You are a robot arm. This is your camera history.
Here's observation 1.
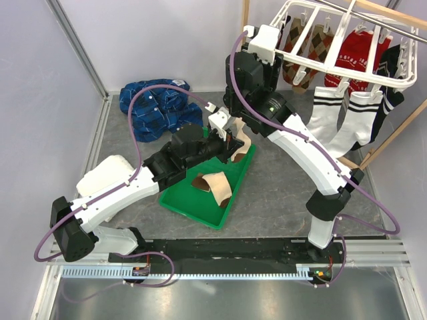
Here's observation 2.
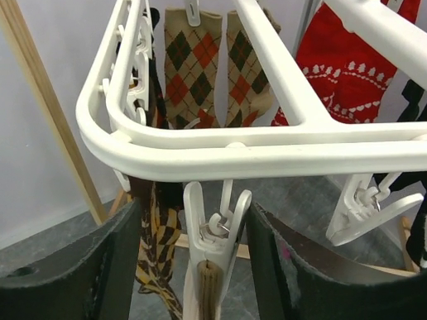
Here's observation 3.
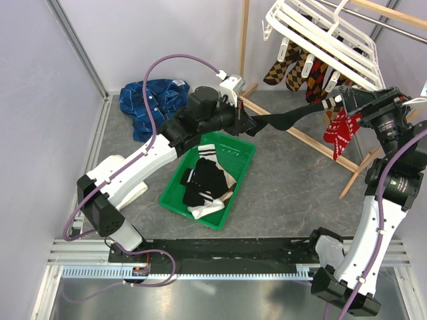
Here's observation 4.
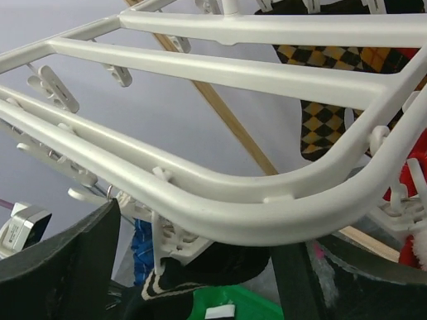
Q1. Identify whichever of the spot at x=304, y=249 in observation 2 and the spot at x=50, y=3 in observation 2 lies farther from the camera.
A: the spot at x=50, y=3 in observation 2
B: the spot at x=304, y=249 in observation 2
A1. A

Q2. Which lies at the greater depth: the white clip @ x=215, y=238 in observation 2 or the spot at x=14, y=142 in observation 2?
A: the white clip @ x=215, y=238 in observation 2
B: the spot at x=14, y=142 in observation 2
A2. B

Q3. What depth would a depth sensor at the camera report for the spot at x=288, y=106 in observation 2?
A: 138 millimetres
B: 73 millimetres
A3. A

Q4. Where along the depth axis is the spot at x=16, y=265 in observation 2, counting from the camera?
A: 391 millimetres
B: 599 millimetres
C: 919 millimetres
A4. B

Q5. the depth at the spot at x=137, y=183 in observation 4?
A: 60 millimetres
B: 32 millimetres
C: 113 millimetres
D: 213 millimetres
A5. C

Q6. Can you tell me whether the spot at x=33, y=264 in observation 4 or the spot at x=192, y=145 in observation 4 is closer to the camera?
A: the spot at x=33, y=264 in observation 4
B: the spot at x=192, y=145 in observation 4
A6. A

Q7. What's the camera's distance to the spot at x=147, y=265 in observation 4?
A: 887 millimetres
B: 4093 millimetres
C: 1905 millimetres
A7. A

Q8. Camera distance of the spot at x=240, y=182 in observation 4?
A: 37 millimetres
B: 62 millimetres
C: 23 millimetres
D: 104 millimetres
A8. D

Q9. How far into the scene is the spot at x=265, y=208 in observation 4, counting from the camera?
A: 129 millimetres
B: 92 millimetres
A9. B

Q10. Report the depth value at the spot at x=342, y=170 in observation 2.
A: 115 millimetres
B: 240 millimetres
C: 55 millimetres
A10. A

